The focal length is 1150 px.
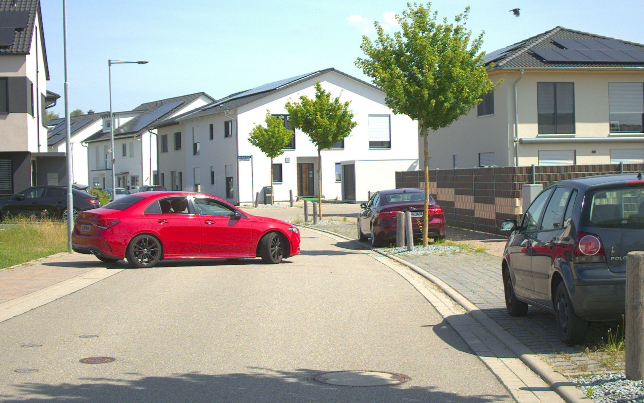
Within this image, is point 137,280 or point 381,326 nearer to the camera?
point 381,326

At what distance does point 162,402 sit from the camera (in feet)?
25.9

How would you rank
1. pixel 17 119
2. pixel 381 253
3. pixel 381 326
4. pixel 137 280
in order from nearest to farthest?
pixel 381 326 → pixel 137 280 → pixel 381 253 → pixel 17 119

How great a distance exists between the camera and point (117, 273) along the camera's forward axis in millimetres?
19775

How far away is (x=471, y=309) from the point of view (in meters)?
13.9

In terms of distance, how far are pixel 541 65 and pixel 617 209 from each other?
36.6 m

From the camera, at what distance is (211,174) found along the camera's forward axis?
7883cm

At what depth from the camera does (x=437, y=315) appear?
13.3 metres

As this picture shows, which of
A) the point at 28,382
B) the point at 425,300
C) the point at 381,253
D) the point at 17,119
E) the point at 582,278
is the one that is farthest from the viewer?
the point at 17,119

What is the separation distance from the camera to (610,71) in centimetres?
4670

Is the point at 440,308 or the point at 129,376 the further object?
the point at 440,308

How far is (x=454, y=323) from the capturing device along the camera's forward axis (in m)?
12.5

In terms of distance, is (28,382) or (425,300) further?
(425,300)

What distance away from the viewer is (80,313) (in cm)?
1336

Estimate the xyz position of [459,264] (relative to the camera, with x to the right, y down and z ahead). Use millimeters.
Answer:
(2575, 1233, 21250)

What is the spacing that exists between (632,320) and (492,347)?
1555 mm

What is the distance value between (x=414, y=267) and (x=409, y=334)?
997 centimetres

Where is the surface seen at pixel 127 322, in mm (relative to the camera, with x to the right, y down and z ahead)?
(-2094, 1344, 12491)

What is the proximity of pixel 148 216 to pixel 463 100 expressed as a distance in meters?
8.20

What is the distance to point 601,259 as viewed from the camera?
31.5ft

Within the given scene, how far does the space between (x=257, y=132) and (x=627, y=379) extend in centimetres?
6379

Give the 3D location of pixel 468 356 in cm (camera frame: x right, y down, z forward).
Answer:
(131, 139, 1012)

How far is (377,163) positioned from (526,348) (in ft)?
194
